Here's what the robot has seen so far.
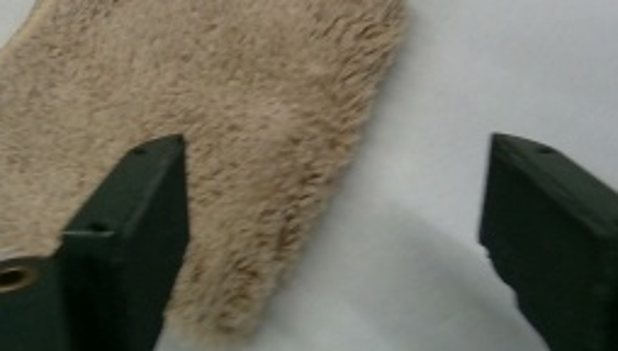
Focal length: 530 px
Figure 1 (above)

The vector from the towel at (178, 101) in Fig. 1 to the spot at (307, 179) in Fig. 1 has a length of 5 cm.
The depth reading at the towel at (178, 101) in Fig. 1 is 16 cm.
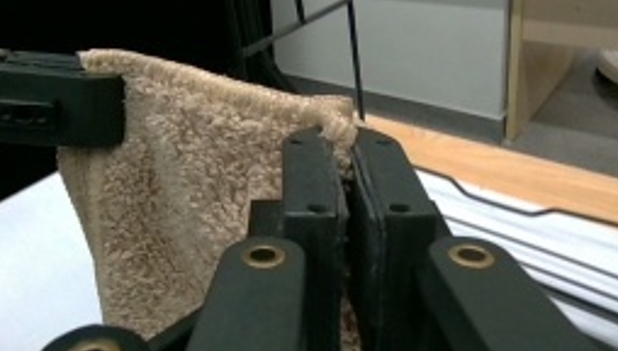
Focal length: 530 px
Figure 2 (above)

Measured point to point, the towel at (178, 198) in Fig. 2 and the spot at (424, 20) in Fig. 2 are 150 cm apart.
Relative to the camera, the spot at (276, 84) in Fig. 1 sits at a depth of 15 cm.
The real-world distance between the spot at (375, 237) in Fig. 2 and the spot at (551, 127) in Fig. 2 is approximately 173 cm.
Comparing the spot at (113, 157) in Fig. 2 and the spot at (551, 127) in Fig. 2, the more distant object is the spot at (551, 127) in Fig. 2.
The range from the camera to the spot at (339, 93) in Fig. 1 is 15 cm.
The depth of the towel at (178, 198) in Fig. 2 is 15 cm.
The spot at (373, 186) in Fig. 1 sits 15 cm from the camera.
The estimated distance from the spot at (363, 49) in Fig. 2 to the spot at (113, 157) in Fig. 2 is 162 cm.
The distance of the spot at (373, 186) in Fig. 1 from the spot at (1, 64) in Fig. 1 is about 13 cm.
